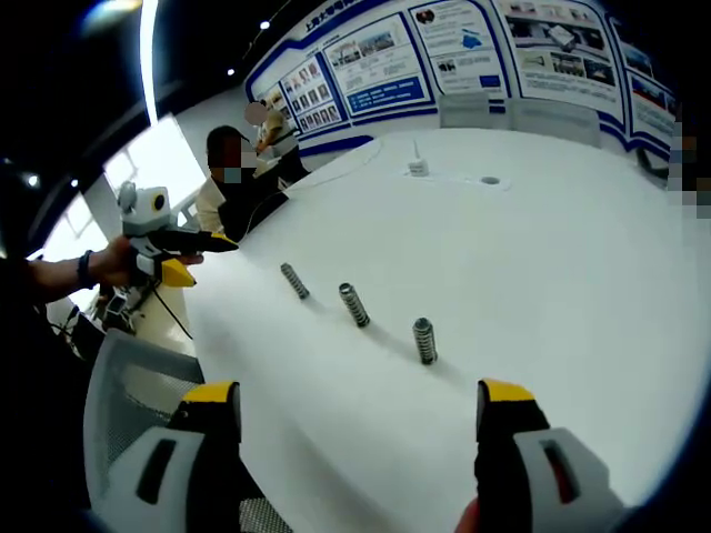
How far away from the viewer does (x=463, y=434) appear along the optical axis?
137mm

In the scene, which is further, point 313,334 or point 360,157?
point 360,157

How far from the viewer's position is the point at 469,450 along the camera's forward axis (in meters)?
0.13

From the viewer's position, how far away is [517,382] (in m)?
0.15

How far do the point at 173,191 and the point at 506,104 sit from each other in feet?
14.95

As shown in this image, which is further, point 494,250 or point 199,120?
point 199,120

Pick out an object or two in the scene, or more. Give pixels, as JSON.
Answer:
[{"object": "chair", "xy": [133, 410]}]

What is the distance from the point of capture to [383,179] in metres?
0.56

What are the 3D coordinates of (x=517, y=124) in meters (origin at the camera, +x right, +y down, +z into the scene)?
(0.645, -0.615, 0.644)

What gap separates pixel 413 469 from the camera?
12.9 cm

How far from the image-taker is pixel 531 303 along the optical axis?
0.19 meters

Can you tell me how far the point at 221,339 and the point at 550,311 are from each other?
0.44 metres

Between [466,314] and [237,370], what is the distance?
283 mm

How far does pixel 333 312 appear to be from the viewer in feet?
0.92

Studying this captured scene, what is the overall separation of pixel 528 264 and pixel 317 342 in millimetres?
268

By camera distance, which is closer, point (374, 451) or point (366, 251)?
point (374, 451)

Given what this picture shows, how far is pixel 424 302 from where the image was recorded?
0.811 feet

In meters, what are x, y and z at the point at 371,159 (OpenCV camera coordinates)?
(0.042, -0.401, 0.741)
